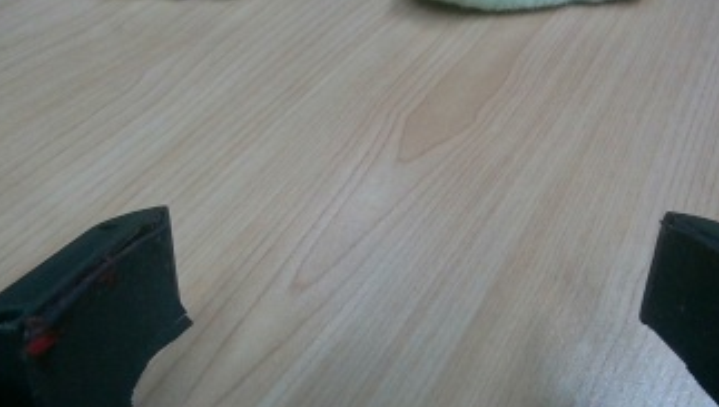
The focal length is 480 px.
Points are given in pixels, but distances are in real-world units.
(1) Determine the distance from the spot at pixel (x=294, y=279) to the spot at pixel (x=272, y=261).
Solution: 0.4 inches
(2) camera to the spot at pixel (x=81, y=361) distance pls
Solution: 2.6 inches
(3) How far do you reckon the spot at pixel (x=179, y=121) is from the spot at pixel (x=359, y=163)?
Solution: 3.1 inches
(4) How distant is the spot at pixel (x=63, y=345) from the spot at pixel (x=81, y=361)?
Solution: 0.2 inches
(5) What's the distance from my viewpoint to the spot at pixel (x=272, y=261)?
Solution: 5.8 inches
(6) Less than 3 inches from the camera: is that where the spot at pixel (x=294, y=279) is?
Solution: No
(7) Could you figure out which of the spot at pixel (x=579, y=114) and the spot at pixel (x=63, y=345) is farther away?
Solution: The spot at pixel (x=579, y=114)
(8) What's the distance to the spot at pixel (x=179, y=121) from the camera position?
Solution: 7.7 inches
